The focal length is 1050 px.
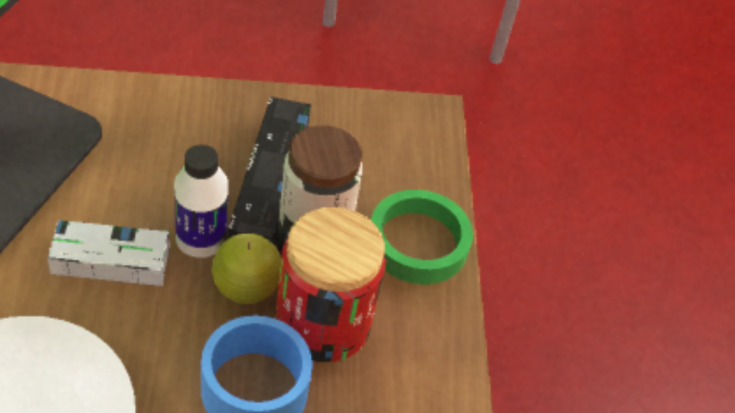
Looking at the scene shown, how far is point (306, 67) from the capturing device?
227.6 cm

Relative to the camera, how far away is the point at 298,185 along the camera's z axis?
2.944 feet

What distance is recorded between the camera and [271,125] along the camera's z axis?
1055 millimetres

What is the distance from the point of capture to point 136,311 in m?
0.93

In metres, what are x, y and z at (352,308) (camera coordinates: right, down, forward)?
(-0.013, 0.084, 0.863)

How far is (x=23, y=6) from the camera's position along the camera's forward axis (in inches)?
90.42

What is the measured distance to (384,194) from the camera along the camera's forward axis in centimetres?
106.4

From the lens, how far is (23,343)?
0.88m

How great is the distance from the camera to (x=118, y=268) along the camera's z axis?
36.85 inches

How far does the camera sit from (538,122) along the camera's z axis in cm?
225.3
